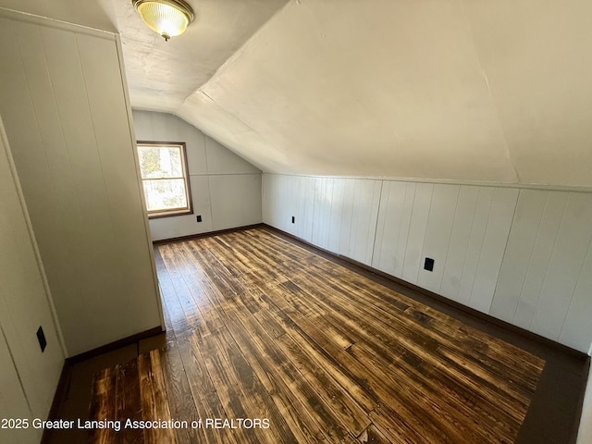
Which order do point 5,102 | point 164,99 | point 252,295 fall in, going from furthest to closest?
1. point 164,99
2. point 252,295
3. point 5,102

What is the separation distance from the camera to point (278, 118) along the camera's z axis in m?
2.31

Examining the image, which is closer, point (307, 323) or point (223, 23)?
point (223, 23)

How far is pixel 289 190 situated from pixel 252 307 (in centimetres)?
249

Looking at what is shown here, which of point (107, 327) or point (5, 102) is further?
point (107, 327)

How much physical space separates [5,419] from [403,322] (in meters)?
2.37

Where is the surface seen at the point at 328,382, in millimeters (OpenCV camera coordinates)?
(210, 1027, 1462)

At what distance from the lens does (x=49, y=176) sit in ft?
4.49

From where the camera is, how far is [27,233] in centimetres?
130

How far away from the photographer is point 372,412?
129 centimetres

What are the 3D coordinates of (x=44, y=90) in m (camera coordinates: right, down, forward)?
(-1.41, -0.74, 1.28)

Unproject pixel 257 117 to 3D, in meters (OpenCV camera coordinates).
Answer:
(-0.41, -1.13, 2.47)

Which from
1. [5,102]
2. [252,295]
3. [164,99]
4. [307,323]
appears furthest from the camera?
[164,99]

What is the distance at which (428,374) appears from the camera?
1.54 meters

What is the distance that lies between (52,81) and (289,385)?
7.43 ft

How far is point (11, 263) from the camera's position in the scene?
43.3 inches

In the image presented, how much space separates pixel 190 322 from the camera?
203 centimetres

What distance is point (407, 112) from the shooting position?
1.52m

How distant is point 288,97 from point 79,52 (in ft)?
4.35

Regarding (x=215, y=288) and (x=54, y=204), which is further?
(x=215, y=288)

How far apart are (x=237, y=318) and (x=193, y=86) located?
2397 mm

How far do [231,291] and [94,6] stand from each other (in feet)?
7.63

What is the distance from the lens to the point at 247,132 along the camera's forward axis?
3.03 meters
